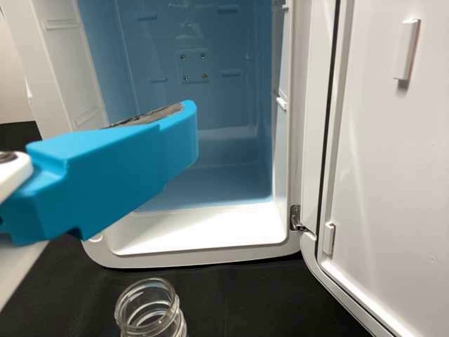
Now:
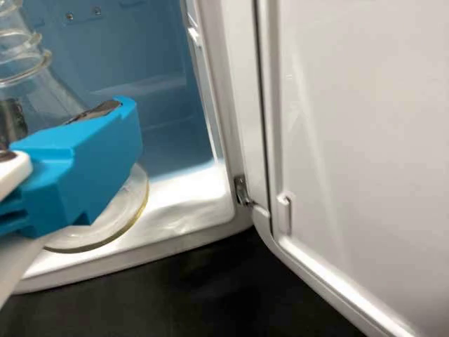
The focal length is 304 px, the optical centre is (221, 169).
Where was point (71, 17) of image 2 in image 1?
[186, 79]
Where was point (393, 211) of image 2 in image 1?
[409, 234]
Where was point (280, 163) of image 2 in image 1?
[331, 197]
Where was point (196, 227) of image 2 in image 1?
[252, 243]
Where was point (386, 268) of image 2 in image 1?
[403, 281]
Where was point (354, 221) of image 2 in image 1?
[382, 243]
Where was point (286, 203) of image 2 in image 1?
[332, 227]
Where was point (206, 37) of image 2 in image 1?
[292, 105]
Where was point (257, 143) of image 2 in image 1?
[316, 181]
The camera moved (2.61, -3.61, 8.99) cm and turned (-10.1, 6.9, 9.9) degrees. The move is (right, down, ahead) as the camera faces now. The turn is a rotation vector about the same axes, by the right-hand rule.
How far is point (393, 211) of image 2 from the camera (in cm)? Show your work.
Match in image 1: (409, 234)
Lens distortion: small
With the camera's turn undone = (409, 234) rotated by (10.1, -6.9, -9.9) degrees = (363, 150)
Shift in y = 150 - 211 = -61 px
Pixels from centre = 150 - 169 = -19 px
Depth = (focal length * move down - pixels from centre * move ahead) / shift = (304 * (-3.61) - (-19) * 8.99) / (-61) = (-1097.44 - (-170.81)) / (-61) = -926.63 / (-61) = 15.2 cm
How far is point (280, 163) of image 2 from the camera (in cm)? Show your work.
Match in image 1: (331, 197)
Lens distortion: small
With the camera's turn undone = (331, 197) rotated by (10.1, -6.9, -9.9) degrees = (290, 128)
Shift in y = 128 - 163 = -35 px
Pixels from centre = 128 - 169 = -41 px
Depth = (focal length * move down - pixels from centre * move ahead) / shift = (304 * (-3.61) - (-41) * 8.99) / (-35) = (-1097.44 - (-368.59)) / (-35) = -728.85 / (-35) = 20.8 cm
